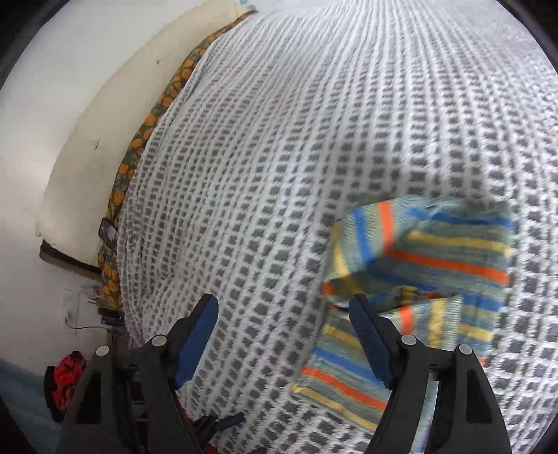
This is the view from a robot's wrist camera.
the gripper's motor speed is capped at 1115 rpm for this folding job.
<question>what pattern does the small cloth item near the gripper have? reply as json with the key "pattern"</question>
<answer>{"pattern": "striped"}</answer>
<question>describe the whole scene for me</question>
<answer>a two-fingered black gripper reaches in from the bottom over a soft cloth item resting on a broad patterned cover. along the left there's the edge of the cover, with a large pale curved shape and a darker area beyond it.</answer>
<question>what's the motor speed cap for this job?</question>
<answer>1115 rpm</answer>
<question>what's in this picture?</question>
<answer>a black gripper is held over a piece of cloth lying on a larger patterned fabric surface.</answer>
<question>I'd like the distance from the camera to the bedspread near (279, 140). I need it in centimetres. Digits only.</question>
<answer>36.9</answer>
